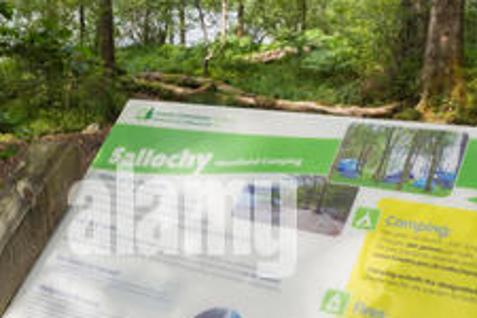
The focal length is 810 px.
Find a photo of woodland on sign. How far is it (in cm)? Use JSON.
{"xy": [399, 157], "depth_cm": 92.2}
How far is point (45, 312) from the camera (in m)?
1.068
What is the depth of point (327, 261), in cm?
90.6
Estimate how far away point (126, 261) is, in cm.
104.8
